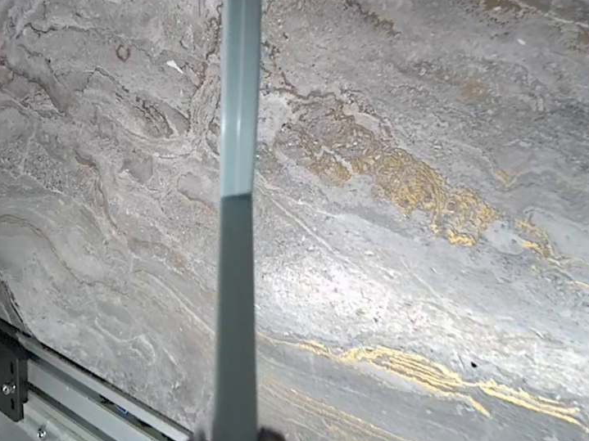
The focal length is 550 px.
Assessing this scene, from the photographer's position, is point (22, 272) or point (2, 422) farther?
point (2, 422)

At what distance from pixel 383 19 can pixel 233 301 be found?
0.674 ft

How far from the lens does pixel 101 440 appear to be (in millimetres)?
466

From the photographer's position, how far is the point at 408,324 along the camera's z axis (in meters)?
0.30

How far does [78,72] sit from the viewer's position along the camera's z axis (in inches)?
15.83

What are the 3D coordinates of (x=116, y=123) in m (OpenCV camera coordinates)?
(-0.132, -0.067, 0.389)

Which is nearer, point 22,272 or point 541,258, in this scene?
point 541,258

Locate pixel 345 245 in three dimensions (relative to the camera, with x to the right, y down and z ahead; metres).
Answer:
(0.026, 0.011, 0.311)

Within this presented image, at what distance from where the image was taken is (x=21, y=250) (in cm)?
48.6

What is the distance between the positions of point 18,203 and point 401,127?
0.36m

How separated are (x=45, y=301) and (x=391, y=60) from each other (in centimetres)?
36.7

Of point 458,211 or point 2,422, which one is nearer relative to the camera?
point 458,211

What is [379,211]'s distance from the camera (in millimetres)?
296

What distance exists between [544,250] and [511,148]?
0.04 metres

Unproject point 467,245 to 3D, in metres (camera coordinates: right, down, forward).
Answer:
(0.080, 0.009, 0.277)

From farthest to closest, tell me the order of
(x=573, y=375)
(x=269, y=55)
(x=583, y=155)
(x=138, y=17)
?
(x=138, y=17) > (x=269, y=55) > (x=573, y=375) > (x=583, y=155)

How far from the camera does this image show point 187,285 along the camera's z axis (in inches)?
15.03

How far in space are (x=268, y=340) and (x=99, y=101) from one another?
0.20m

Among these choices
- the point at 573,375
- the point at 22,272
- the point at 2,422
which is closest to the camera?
the point at 573,375

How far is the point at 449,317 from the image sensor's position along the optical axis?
28.9 cm

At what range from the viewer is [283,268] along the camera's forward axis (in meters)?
0.34

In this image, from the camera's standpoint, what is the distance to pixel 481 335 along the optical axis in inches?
11.12

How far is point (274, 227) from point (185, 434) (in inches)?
6.77
